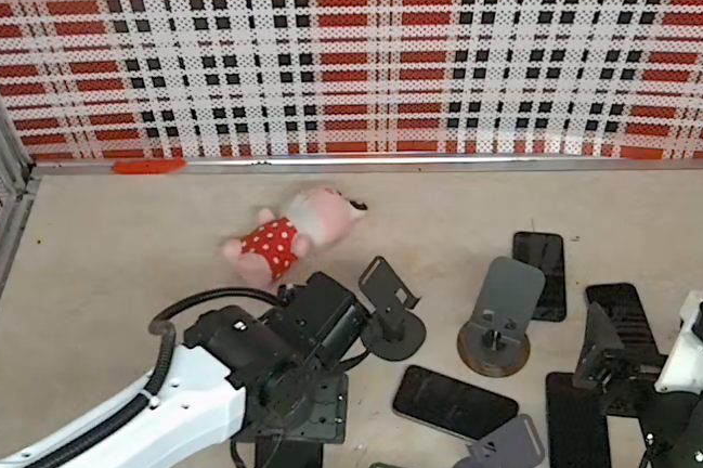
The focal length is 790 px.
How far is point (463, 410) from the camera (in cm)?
96.0
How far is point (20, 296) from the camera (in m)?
1.092
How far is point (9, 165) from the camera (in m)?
1.226
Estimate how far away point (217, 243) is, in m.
1.079
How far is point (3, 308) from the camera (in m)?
1.073
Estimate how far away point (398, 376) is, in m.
0.995
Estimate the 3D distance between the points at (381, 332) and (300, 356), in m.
0.440
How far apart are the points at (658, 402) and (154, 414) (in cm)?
42.2
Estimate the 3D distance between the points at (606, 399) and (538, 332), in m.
0.317
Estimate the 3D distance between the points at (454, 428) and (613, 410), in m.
0.277
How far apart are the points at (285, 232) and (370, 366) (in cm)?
21.4
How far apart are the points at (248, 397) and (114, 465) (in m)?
0.104
